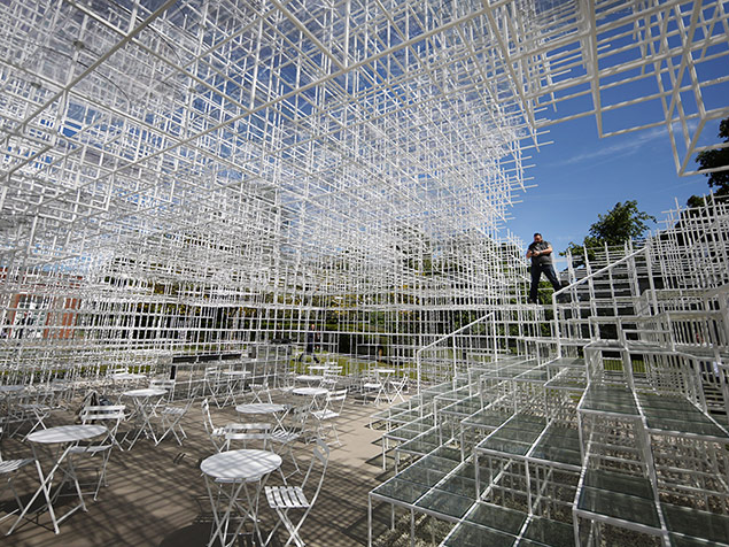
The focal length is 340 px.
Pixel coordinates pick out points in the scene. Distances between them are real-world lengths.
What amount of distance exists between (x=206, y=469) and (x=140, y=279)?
12.2 meters

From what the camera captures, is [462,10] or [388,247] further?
[388,247]

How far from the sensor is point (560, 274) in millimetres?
13032

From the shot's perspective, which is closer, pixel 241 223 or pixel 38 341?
pixel 241 223

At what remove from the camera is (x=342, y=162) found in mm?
6692

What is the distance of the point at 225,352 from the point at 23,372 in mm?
5714

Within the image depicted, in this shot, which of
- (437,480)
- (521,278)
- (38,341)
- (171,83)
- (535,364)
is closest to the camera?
(437,480)

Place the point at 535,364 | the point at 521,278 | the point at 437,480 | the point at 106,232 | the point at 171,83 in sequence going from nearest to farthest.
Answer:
the point at 437,480, the point at 171,83, the point at 535,364, the point at 106,232, the point at 521,278

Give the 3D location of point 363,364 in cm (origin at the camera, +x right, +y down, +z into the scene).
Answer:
(-2, 378, 1391)

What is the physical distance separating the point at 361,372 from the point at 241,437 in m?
9.36

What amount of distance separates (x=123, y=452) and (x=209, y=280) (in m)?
6.96

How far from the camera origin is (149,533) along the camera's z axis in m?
3.85

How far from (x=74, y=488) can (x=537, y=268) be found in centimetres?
891

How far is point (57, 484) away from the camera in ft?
16.2

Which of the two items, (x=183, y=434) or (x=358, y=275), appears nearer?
(x=183, y=434)

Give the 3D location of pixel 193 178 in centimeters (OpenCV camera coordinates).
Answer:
(-353, -197, 700)

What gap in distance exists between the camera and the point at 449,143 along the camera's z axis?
6240mm

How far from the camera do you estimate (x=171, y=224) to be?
9.07 m

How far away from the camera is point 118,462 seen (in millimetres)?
5824

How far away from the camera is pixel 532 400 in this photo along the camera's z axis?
5.54 m

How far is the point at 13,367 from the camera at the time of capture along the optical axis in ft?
30.5

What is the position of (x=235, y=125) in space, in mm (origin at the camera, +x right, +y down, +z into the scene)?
(-2550, -2945, 6727)

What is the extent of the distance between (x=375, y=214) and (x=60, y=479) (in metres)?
8.18
